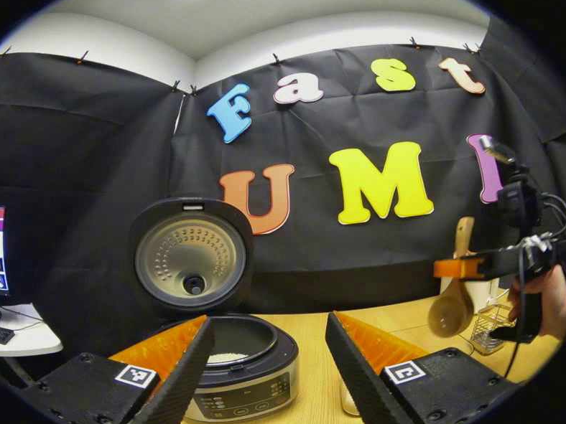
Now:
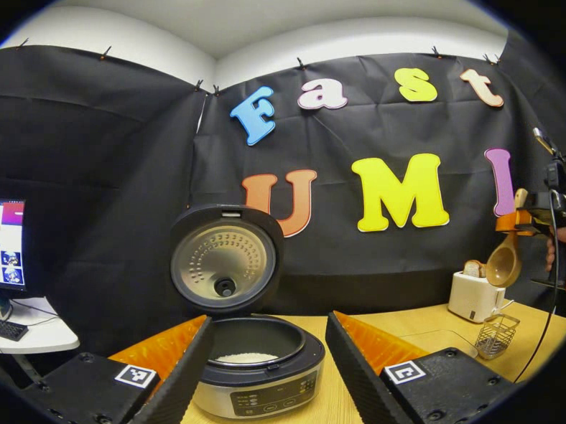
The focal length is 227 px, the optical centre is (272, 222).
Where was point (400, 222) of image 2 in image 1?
[382, 213]
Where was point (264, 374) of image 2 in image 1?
[228, 375]
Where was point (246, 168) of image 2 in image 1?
[223, 166]
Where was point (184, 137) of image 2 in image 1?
[162, 138]
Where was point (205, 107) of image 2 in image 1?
[183, 108]
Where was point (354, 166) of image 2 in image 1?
[332, 158]
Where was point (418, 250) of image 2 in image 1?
[403, 241]
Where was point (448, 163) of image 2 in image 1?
[429, 150]
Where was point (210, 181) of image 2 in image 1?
[187, 180]
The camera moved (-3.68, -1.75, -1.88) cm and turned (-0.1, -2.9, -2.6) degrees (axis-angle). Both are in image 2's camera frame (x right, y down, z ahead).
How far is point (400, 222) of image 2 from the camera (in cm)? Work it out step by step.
Same point in image 1: (382, 213)
Lens distortion: too large to triangulate
Estimated depth ≈ 67.1 cm
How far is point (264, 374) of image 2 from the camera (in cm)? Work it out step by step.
Same point in image 1: (228, 375)
Lens distortion: too large to triangulate
Estimated depth ≈ 21.2 cm
